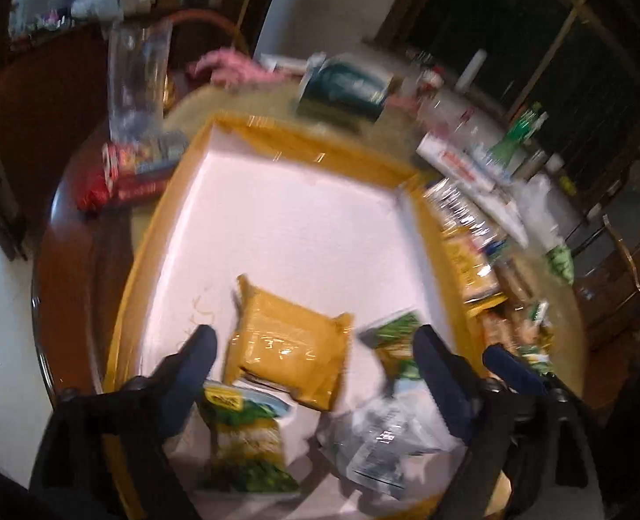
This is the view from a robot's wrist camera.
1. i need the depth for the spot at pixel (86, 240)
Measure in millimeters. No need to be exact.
174 millimetres
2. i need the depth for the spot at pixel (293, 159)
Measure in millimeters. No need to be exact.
258 millimetres
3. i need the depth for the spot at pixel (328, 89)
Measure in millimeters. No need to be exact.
379 millimetres
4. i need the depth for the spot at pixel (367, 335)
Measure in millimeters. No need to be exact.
190 millimetres
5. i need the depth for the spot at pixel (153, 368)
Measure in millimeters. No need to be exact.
122 millimetres
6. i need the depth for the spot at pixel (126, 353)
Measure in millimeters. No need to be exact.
100 millimetres
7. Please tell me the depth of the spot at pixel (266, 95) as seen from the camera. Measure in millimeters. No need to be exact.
431 millimetres
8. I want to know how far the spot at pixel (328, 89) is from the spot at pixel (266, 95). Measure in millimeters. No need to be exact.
127 millimetres
